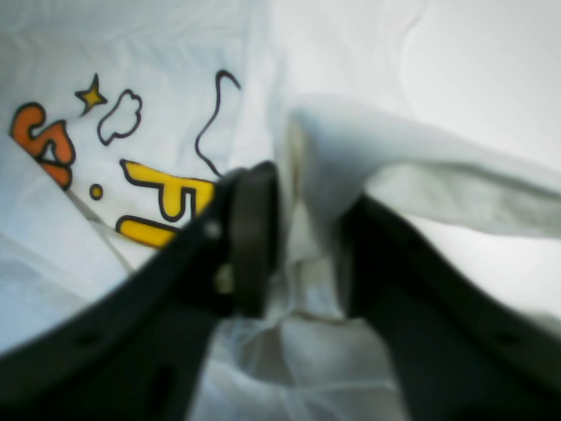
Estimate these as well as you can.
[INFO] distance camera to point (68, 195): 10.2in
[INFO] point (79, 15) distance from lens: 10.3in
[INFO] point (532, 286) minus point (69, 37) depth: -4.4in
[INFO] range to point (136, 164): 9.4in
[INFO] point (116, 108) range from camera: 9.7in
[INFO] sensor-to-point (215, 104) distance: 8.6in
